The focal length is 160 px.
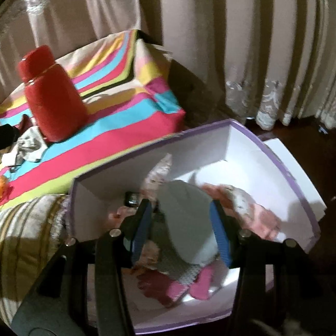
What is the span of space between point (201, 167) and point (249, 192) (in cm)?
11.3

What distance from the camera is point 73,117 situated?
303 mm

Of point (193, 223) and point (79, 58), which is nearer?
point (193, 223)

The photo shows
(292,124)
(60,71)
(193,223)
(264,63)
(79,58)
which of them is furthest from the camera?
(292,124)

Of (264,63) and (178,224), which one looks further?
(264,63)

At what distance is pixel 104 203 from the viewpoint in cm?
30.6

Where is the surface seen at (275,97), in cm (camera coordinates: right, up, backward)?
(59.8, 39.8, -68.8)

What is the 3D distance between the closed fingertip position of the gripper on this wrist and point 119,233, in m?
0.065

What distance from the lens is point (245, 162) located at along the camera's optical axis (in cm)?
27.3

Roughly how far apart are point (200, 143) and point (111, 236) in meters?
0.232

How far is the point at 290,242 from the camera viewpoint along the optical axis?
5.9cm

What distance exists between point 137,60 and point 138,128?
205 millimetres

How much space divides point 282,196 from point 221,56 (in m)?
0.671

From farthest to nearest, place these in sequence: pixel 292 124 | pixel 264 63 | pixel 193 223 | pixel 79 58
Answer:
pixel 292 124, pixel 264 63, pixel 79 58, pixel 193 223

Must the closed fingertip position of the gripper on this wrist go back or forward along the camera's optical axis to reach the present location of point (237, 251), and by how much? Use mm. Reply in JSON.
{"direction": "back", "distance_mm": 63}

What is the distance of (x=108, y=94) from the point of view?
407 mm

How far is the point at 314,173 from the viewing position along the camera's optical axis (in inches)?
30.64

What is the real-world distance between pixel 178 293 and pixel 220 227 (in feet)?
0.621

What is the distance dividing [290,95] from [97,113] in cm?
104.7

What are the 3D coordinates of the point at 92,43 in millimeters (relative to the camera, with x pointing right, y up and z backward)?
(-337, 524, -468)

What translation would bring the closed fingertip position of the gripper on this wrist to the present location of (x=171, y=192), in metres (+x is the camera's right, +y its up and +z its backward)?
(-0.007, -0.003, -0.093)

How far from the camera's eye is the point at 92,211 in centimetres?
25.1

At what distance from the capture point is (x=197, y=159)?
12.14 inches

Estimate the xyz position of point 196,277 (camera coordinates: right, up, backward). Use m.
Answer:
(0.037, -0.154, -0.182)

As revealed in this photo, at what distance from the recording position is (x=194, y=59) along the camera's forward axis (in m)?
0.540

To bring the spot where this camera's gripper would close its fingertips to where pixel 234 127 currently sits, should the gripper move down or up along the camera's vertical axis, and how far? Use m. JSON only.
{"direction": "up", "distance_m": 0.101}

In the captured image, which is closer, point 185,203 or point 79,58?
point 185,203
